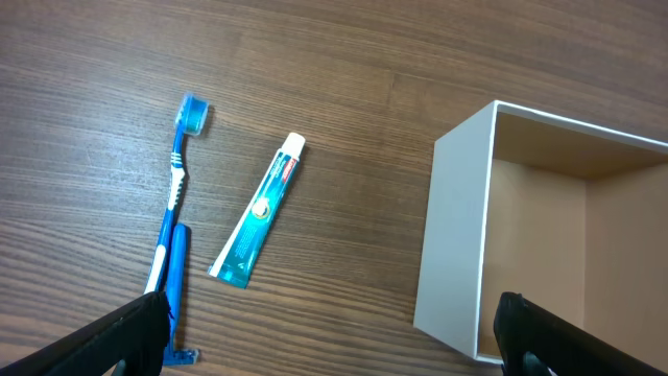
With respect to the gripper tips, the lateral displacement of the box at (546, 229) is 223 mm to the right.
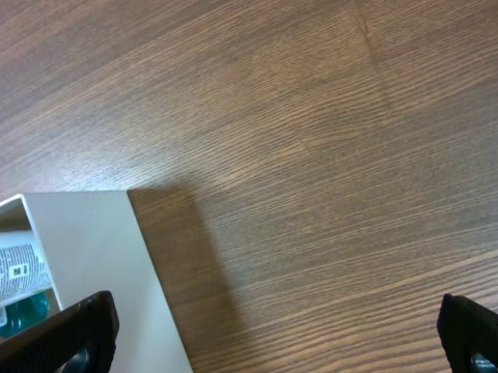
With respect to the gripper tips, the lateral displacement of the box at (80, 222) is 149 mm to the left.
